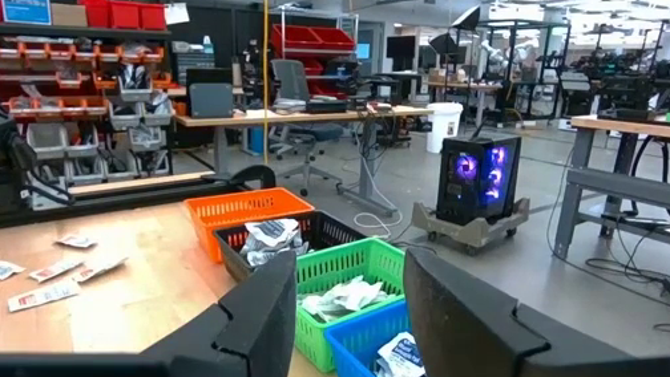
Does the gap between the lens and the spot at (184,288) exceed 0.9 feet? Yes.
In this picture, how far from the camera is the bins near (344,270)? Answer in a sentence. The range from the camera to the bins near (344,270) is 1.5 feet.
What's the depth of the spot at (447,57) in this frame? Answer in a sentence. The spot at (447,57) lies at roughly 15.7 feet from the camera.
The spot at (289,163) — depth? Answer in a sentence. The spot at (289,163) has a depth from the camera of 11.4 feet.
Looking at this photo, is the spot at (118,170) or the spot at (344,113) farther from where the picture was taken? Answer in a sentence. Comparing how far the spot at (118,170) and the spot at (344,113) are from the camera, the farther is the spot at (344,113).
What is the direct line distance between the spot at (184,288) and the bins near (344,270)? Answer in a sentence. The distance of the spot at (184,288) from the bins near (344,270) is about 0.6 feet.
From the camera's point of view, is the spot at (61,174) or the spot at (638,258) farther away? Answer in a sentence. Between the spot at (638,258) and the spot at (61,174), the one lying at greater depth is the spot at (638,258).
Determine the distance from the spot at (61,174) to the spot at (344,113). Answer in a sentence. The spot at (61,174) and the spot at (344,113) sit about 5.1 feet from each other.
